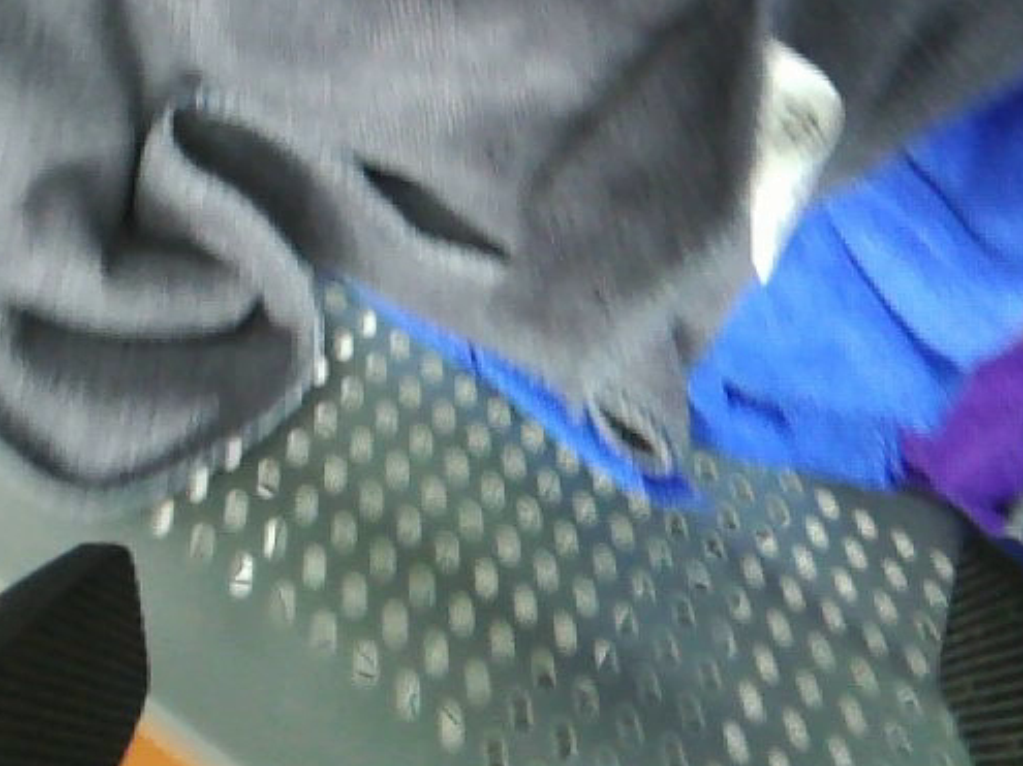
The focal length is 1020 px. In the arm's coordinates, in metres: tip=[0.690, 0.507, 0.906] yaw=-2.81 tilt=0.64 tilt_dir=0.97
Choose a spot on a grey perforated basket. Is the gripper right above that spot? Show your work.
Grey perforated basket: at (571, 620)
Spot straight below the gripper: (826, 207)
Offset right in the image ≈ -0.021 m
Offset up in the image ≈ -0.087 m
Image right, in the arm's axes = (cos(yaw), sin(yaw)) = (cos(-2.81), sin(-2.81)) = (-0.946, -0.326)
Image up, in the arm's axes = (-sin(yaw), cos(yaw)) = (0.326, -0.946)
Move = offset right × image right + offset up × image up = -0.021 × (-0.946, -0.326) + (-0.087) × (0.326, -0.946) = (-0.008, 0.089) m
New position = tip + move = (0.690, 0.507) + (-0.008, 0.089) = (0.682, 0.596) m
Distance to move = √((-0.008)² + 0.089²) = 0.089 m
Lined up (within 0.02 m)? 0.089 ≥ 0.02, so no
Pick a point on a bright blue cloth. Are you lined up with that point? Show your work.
Bright blue cloth: at (922, 310)
Spot straight below the gripper: (826, 207)
Offset right in the image ≈ 0.022 m
Offset up in the image ≈ -0.018 m
Image right, in the arm's axes = (cos(yaw), sin(yaw)) = (cos(-2.81), sin(-2.81)) = (-0.946, -0.326)
Image up, in the arm's axes = (-sin(yaw), cos(yaw)) = (0.326, -0.946)
Move = offset right × image right + offset up × image up = 0.022 × (-0.946, -0.326) + (-0.018) × (0.326, -0.946) = (-0.027, 0.010) m
New position = tip + move = (0.690, 0.507) + (-0.027, 0.010) = (0.663, 0.517) m
Distance to move = √((-0.027)² + 0.010²) = 0.029 m
Lined up (within 0.02 m)? 0.029 ≥ 0.02, so no
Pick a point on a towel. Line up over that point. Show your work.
Towel: at (408, 126)
Spot straight below the gripper: (826, 207)
Offset right in the image ≈ -0.078 m
Offset up in the image ≈ 0.003 m
Image right, in the arm's axes = (cos(yaw), sin(yaw)) = (cos(-2.81), sin(-2.81)) = (-0.946, -0.326)
Image up, in the arm's axes = (-sin(yaw), cos(yaw)) = (0.326, -0.946)
Move = offset right × image right + offset up × image up = -0.078 × (-0.946, -0.326) + 0.003 × (0.326, -0.946) = (0.075, 0.023) m
New position = tip + move = (0.690, 0.507) + (0.075, 0.023) = (0.765, 0.530) m
Distance to move = √(0.075² + 0.023²) = 0.078 m
Lined up before the move (within 0.02 m)? 0.078 ≥ 0.02, so no
